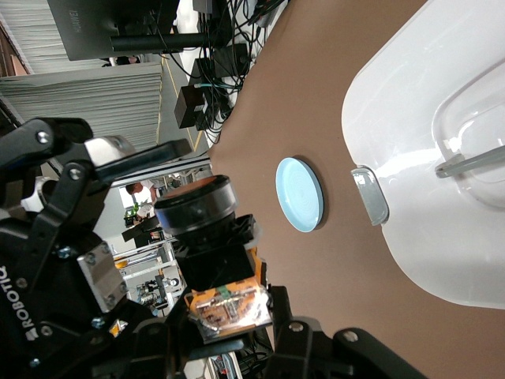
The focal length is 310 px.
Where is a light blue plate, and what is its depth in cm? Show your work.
Pixel: (297, 183)
Opposite edges: (288, 158), (312, 230)
Size in the image = √((312 - 288)² + (230 - 158)²) = 76 px
Actual size ≈ 18.0 cm
Distance from the camera = focal length · actual size / size in the image = 310 · 18.0 / 76 = 73.4 cm
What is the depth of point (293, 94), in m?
0.677
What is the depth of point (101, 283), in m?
0.154
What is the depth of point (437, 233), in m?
0.266
